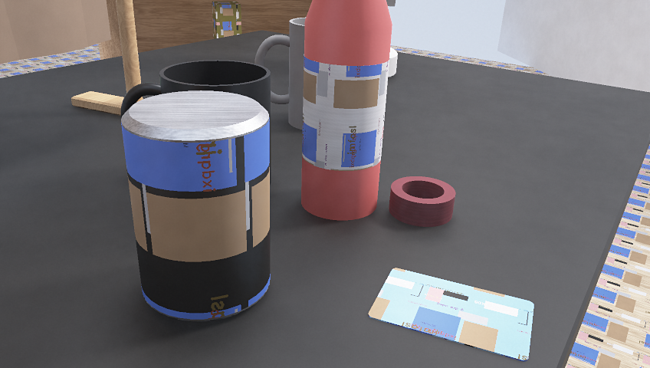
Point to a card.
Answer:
[456,313]

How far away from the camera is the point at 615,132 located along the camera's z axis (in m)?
0.62

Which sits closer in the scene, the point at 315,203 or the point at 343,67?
the point at 343,67

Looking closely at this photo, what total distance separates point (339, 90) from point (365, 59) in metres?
0.03

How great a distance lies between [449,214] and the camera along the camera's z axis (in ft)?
1.34

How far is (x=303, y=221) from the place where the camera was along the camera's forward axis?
1.325 feet

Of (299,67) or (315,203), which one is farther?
(299,67)

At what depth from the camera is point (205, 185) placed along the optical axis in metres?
0.26

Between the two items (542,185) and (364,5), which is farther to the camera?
(542,185)

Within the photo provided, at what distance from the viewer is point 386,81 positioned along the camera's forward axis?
1.263 feet

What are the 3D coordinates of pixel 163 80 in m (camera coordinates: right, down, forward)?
(-0.118, -0.076, 0.401)

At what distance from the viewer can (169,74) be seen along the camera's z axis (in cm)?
43.3

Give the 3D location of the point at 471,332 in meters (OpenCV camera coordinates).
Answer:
(0.079, 0.080, 0.297)

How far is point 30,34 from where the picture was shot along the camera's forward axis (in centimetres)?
45.5

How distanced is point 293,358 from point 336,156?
0.16 metres

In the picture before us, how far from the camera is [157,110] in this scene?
275mm

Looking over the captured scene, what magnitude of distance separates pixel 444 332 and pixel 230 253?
12.2cm

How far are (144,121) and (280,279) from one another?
5.15 inches
